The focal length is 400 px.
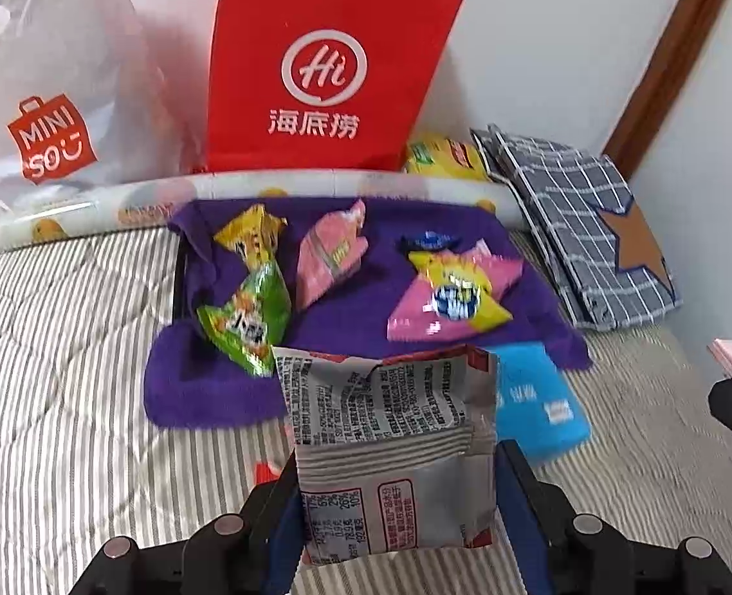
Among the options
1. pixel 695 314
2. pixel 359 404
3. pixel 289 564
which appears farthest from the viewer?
pixel 695 314

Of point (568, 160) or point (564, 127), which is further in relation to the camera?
point (564, 127)

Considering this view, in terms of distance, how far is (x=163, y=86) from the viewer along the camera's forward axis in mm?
343

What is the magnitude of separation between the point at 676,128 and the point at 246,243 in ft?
2.376

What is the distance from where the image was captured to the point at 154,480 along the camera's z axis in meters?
0.209

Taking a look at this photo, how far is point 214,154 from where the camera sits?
39.3 centimetres

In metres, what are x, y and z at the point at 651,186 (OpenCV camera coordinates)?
(0.521, -0.229, 0.580)

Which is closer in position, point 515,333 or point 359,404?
point 359,404

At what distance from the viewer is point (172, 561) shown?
0.061m

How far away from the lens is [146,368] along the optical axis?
229 mm

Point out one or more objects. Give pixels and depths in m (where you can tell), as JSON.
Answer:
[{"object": "red paper bag", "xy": [318, 75], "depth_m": 0.353}, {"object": "silver snack packet", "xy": [388, 448], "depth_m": 0.093}, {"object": "purple towel", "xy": [350, 320], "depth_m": 0.329}, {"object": "white Miniso plastic bag", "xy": [41, 94]}, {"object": "rolled mat", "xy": [260, 191], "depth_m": 0.371}, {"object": "blue tissue pack", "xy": [536, 403], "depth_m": 0.237}]

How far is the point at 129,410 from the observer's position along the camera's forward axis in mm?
237

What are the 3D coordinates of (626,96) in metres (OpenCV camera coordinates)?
(0.466, -0.399, 0.551)

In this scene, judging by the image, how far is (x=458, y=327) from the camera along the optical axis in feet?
1.028

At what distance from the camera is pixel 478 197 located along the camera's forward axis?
0.453 metres

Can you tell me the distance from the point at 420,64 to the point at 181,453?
0.407 metres

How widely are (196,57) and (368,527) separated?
50.4cm

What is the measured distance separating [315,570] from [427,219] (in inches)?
14.10
